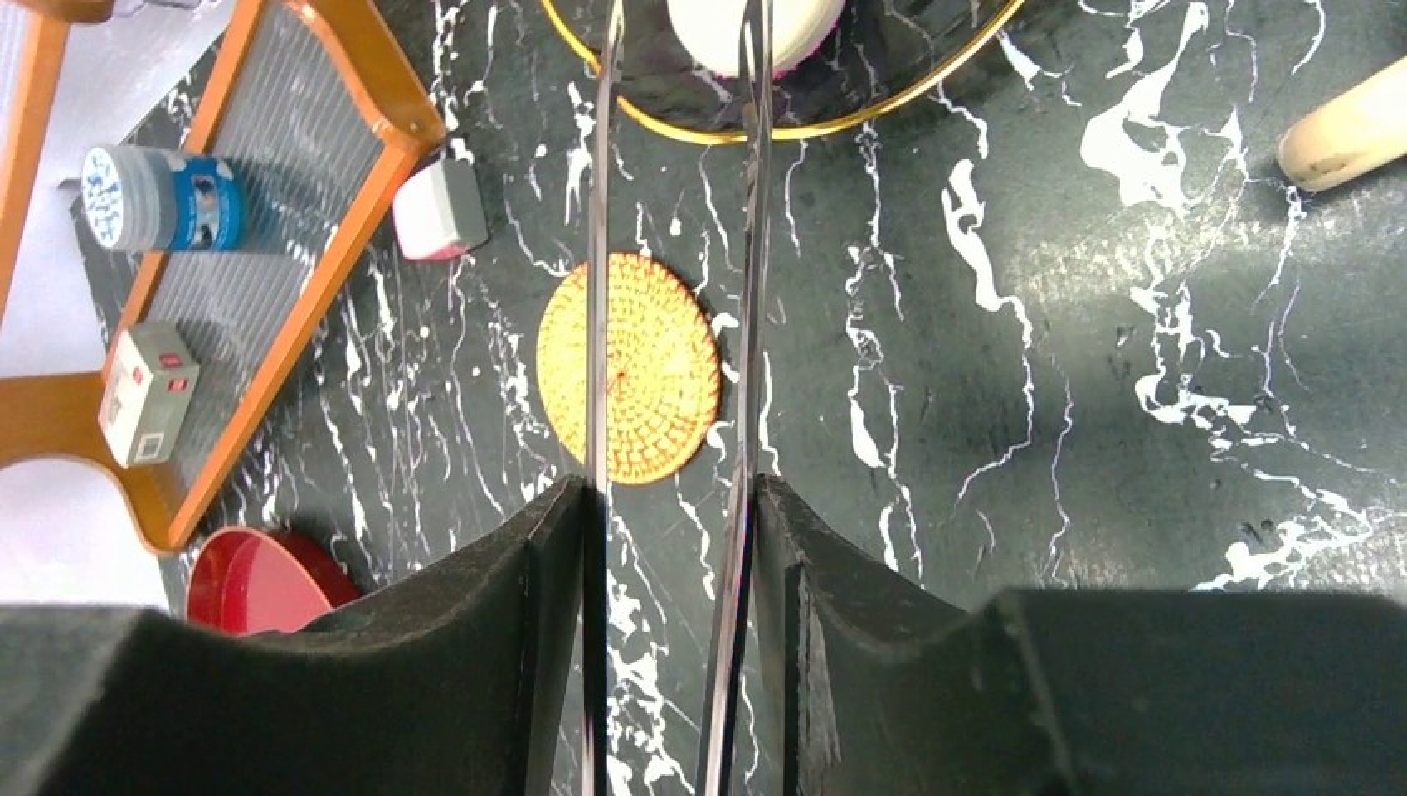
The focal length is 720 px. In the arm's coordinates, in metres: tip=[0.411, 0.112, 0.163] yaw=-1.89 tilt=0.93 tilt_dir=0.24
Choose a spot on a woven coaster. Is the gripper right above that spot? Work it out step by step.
Woven coaster: at (661, 352)
Going straight down, the gripper lands at: (907, 412)
Error right in the picture ≈ -0.110 m
Error up in the picture ≈ 0.020 m
Picture right, in the arm's axes = (cos(yaw), sin(yaw)) = (cos(-1.89), sin(-1.89)) = (-0.314, -0.949)
Picture up, in the arm's axes = (-sin(yaw), cos(yaw)) = (0.949, -0.314)
Move = error right × picture right + error up × picture up = -0.110 × (-0.314, -0.949) + 0.020 × (0.949, -0.314) = (0.054, 0.098) m
Target = tip + move = (0.411, 0.112) + (0.054, 0.098) = (0.465, 0.210) m
Length of the move = √(0.054² + 0.098²) = 0.112 m
Lined up (within 0.02 m)? 0.112 ≥ 0.02, so no
